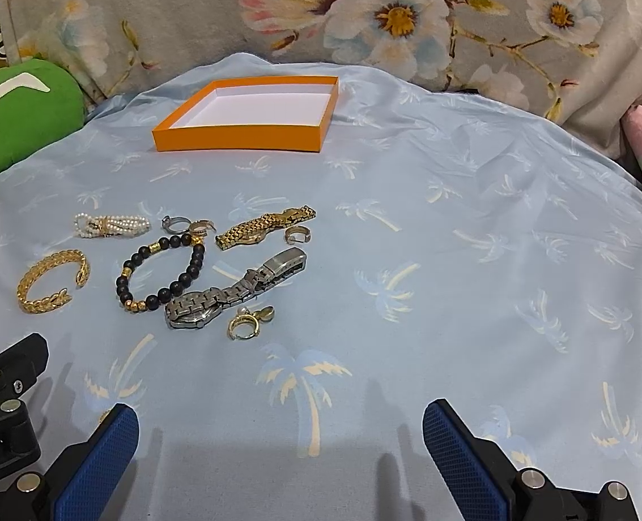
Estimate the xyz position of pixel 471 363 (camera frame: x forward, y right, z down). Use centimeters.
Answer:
(16.2, 7.8, 5.0)

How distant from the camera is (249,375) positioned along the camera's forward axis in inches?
5.93

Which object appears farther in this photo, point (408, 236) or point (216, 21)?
point (216, 21)

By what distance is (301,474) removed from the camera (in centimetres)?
11.5

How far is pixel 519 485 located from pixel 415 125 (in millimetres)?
465

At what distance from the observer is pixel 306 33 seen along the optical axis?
1.701 feet

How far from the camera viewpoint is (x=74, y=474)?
0.055 metres

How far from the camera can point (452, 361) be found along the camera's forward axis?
0.162 m

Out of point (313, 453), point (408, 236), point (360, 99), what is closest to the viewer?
point (313, 453)

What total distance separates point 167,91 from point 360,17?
35.8cm

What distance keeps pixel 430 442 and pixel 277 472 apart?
0.059 m

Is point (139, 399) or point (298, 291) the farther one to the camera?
point (298, 291)

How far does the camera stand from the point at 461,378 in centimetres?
15.4

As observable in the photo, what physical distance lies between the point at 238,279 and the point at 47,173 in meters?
0.380

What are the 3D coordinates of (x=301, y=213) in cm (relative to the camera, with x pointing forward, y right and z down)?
(26.2, -1.4, -3.5)

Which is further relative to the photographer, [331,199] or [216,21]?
[216,21]

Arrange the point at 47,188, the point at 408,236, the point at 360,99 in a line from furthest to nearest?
the point at 360,99 > the point at 47,188 > the point at 408,236

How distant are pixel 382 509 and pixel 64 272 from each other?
0.247 metres

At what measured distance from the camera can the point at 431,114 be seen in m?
0.472

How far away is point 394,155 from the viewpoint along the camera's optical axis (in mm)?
378

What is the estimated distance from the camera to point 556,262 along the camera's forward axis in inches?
9.57

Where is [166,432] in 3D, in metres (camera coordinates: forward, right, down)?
(0.123, -0.064, 0.071)

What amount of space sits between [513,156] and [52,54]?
86.6 cm
